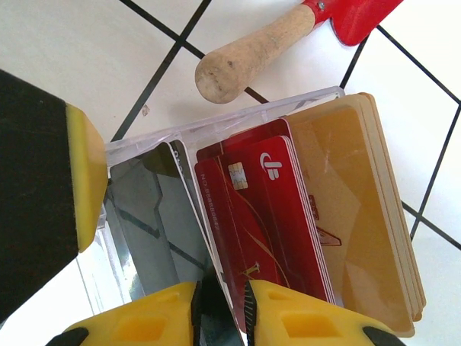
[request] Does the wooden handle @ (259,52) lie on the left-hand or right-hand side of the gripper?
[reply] right
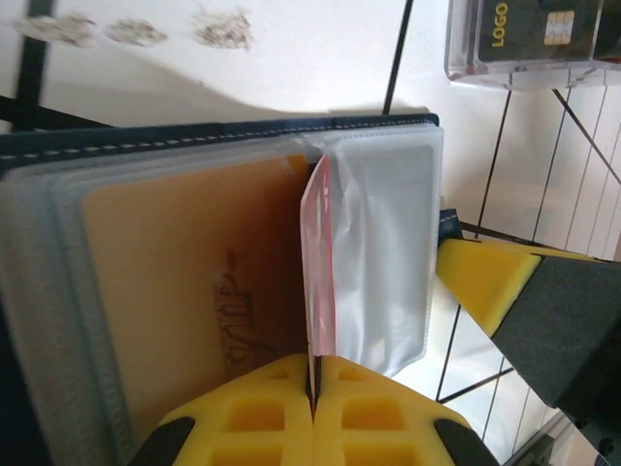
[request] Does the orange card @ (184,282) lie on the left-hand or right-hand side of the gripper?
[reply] left
